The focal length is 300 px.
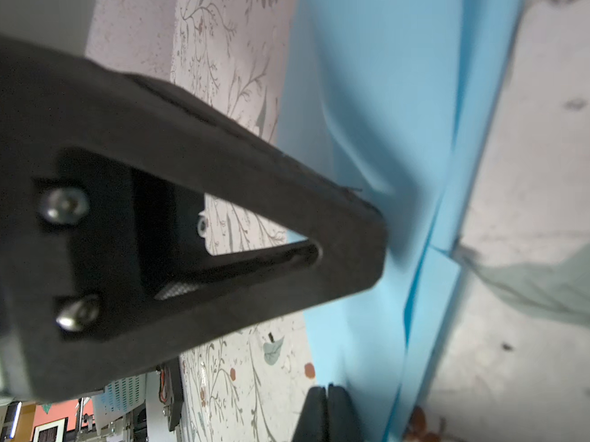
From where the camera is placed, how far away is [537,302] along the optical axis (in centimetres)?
4.7

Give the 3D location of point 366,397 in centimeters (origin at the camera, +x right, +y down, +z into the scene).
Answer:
(2.1, 4.8, 8.3)

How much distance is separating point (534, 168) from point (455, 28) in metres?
0.033

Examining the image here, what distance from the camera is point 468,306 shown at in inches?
2.30

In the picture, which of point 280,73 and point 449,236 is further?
point 280,73

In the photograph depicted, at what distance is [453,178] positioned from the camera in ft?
0.204

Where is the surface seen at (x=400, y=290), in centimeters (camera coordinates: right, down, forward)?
(2.7, 1.7, 7.4)

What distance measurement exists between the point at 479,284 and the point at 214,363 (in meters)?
0.221

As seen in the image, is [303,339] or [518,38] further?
[303,339]

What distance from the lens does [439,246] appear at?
0.212 feet

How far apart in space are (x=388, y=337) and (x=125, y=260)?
0.220 feet

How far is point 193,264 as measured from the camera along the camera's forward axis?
0.102 meters

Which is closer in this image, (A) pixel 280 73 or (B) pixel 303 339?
(B) pixel 303 339

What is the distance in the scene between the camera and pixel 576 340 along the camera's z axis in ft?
0.139

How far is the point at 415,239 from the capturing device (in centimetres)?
7.0

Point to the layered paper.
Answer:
(391,87)

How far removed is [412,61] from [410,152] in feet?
0.067

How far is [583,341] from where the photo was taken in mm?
42
